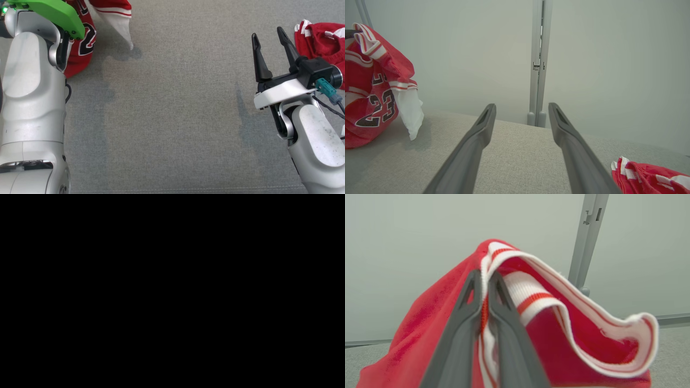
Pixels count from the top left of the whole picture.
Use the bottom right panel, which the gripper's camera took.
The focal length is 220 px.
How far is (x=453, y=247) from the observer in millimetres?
517

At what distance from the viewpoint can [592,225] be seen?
1.910 ft

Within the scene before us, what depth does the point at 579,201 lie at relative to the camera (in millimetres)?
525

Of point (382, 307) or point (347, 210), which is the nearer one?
point (347, 210)

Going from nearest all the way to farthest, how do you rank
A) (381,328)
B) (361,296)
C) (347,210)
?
(347,210) → (361,296) → (381,328)

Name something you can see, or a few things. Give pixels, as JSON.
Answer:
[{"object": "red jersey", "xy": [416, 344]}]

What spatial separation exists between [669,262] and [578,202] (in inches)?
15.62

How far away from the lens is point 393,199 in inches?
16.15

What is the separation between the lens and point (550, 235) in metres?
0.56

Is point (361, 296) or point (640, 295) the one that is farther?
point (640, 295)

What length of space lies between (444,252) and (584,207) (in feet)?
1.20

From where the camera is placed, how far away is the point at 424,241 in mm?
488

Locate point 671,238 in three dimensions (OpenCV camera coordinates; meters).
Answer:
(0.438, -0.151, 0.669)

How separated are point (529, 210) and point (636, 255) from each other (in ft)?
1.22

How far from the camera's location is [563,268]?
0.64 metres

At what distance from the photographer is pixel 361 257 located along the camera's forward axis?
0.47 metres

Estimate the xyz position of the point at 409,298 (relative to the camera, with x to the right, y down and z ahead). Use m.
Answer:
(-0.309, 0.024, 0.581)

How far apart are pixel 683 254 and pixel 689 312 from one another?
0.31 metres
